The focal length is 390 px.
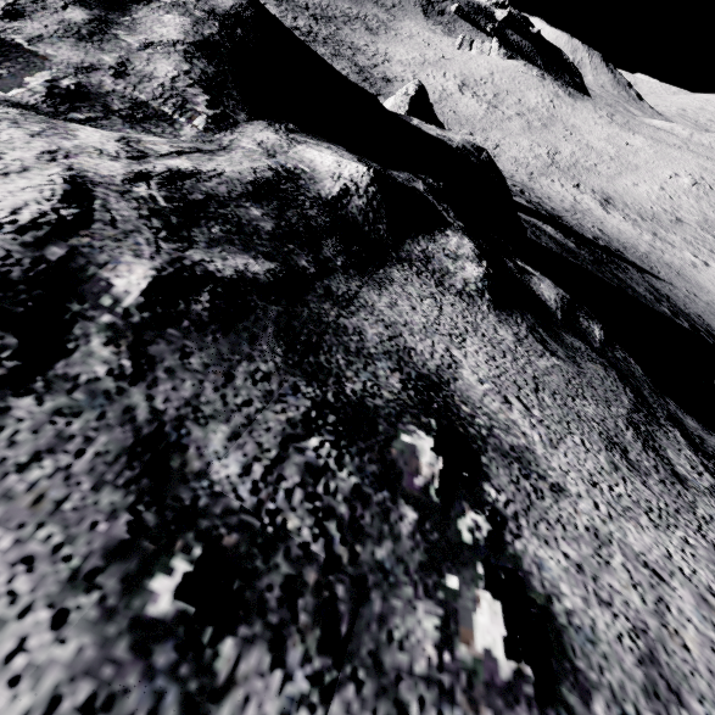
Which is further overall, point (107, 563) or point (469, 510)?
point (469, 510)

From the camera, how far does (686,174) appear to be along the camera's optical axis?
1818 inches

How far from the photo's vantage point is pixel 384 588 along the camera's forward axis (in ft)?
3.63

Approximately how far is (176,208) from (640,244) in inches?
1319

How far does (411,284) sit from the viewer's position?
105 inches

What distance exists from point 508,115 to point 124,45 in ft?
199

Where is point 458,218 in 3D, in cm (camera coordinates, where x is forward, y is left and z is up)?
(409, -103, 142)

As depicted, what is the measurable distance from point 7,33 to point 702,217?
5178cm

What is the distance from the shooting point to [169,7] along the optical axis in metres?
3.76

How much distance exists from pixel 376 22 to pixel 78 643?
9434cm

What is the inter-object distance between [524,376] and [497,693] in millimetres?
1665

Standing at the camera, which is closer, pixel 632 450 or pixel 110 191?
pixel 110 191

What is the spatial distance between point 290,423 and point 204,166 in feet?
6.11

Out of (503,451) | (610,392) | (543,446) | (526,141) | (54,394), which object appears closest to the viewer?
(54,394)

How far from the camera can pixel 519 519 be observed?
1.47 meters

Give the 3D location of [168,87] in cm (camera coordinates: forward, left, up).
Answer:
(314, 152, 216)

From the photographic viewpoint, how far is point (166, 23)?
3.59 metres

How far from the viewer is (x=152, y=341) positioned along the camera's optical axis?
1.34m

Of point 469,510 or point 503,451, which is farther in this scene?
point 503,451

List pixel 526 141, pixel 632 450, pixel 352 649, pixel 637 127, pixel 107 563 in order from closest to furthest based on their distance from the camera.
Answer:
pixel 107 563 → pixel 352 649 → pixel 632 450 → pixel 526 141 → pixel 637 127

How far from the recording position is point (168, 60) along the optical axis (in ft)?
10.8

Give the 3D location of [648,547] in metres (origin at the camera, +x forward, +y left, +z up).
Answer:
(1.61, -1.19, -0.78)

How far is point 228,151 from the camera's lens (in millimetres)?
2890
